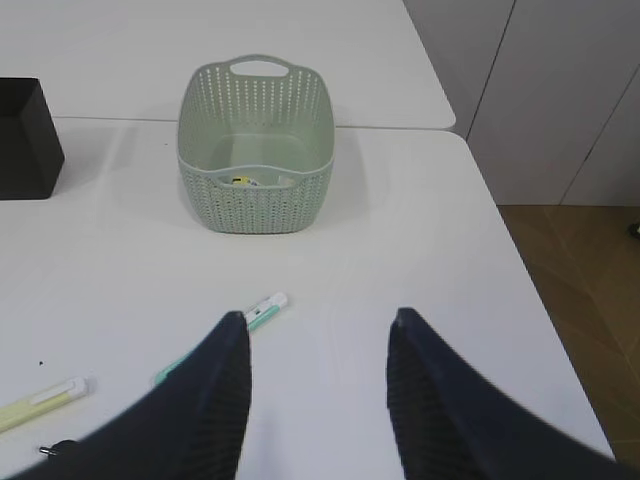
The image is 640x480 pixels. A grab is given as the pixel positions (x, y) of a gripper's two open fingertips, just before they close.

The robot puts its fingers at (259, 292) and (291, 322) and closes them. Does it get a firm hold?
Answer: Yes

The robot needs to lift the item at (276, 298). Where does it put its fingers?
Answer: [[257, 299], [282, 324]]

